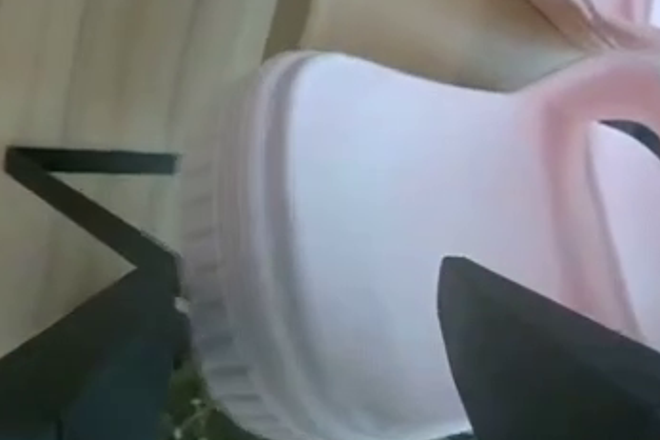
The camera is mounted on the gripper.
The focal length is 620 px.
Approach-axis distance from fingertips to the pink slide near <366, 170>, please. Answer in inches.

0.7

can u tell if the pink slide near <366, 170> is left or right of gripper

right

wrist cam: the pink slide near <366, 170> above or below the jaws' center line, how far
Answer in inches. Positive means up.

0.5

